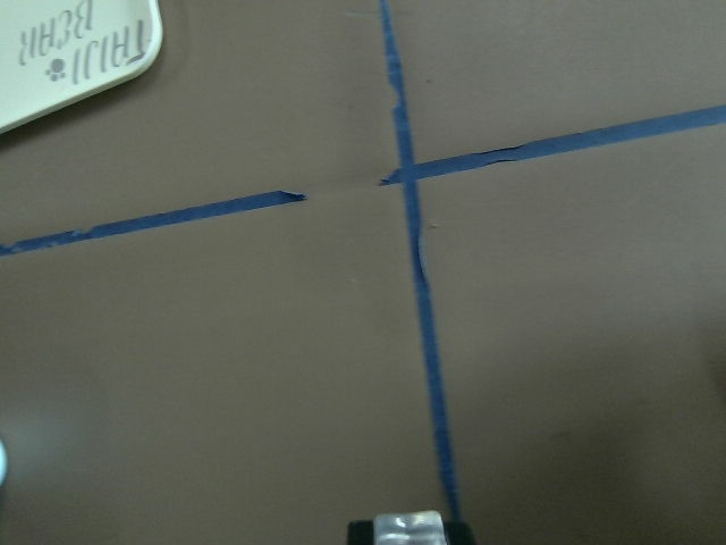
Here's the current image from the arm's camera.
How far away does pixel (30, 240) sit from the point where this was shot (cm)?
I'd say 43.3 cm.
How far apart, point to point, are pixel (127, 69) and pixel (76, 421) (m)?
About 0.276 m.
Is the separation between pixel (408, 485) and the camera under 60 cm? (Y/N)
Y
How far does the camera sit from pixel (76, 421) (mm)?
Approximately 410 mm.
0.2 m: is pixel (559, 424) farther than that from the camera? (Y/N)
Y
